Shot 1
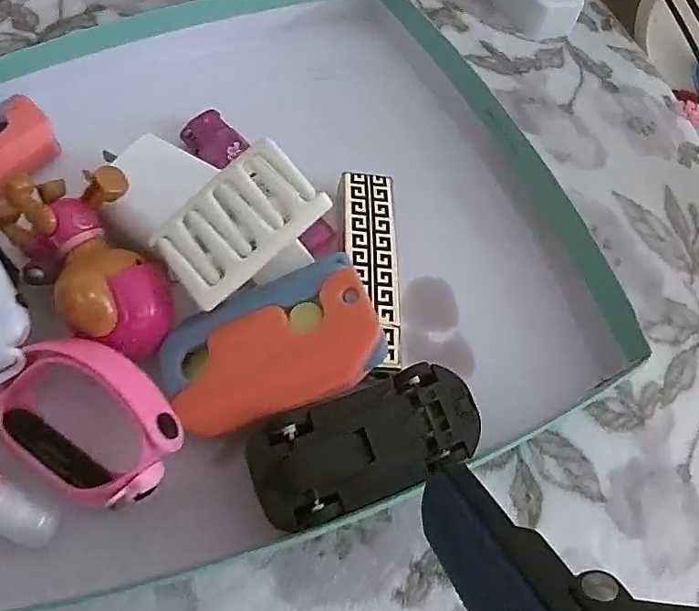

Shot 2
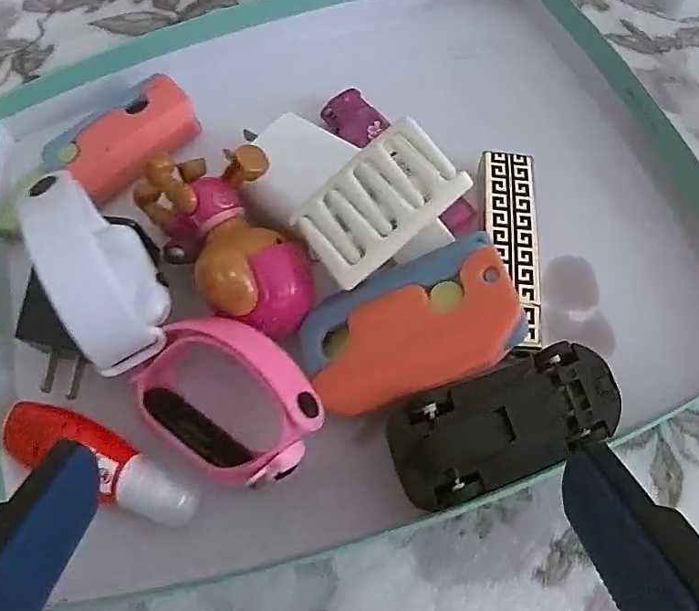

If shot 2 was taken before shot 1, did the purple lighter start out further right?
Yes
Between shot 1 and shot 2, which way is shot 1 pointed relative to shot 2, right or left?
Right
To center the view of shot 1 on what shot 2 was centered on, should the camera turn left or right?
Left
